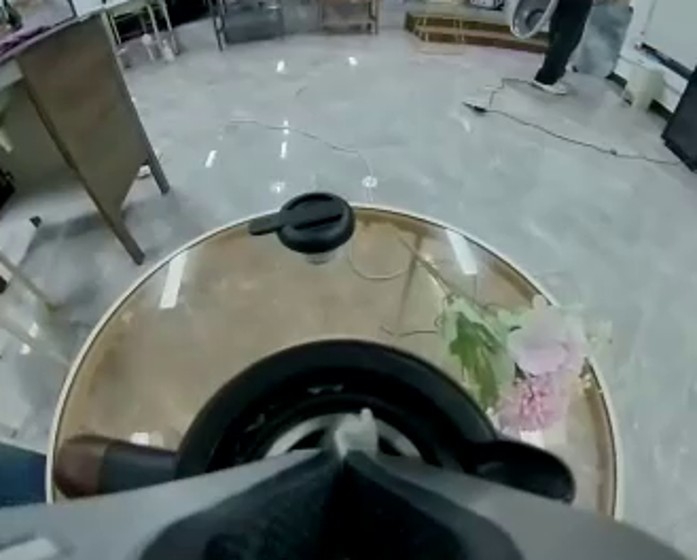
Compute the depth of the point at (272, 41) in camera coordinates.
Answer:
2.87 meters
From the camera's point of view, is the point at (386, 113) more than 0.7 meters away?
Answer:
yes
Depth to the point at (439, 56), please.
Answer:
2.40 meters
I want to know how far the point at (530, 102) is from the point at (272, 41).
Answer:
2.64 meters
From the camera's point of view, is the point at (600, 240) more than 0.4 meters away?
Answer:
yes
